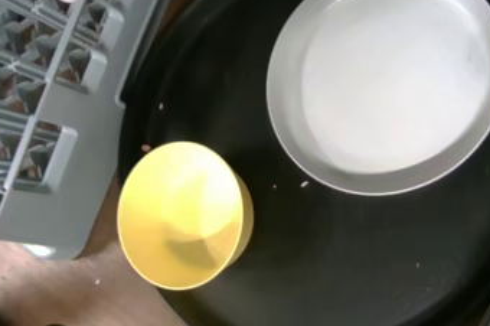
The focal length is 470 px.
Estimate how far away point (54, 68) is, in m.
0.377
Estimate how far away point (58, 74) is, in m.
0.383
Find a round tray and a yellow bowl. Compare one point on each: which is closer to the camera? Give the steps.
Round tray: pixel (365, 273), depth ≈ 37.1 cm
Yellow bowl: pixel (186, 222), depth ≈ 42.8 cm
Compare the depths: 37.1 < 42.8
Closer: round tray
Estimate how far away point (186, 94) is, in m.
0.448
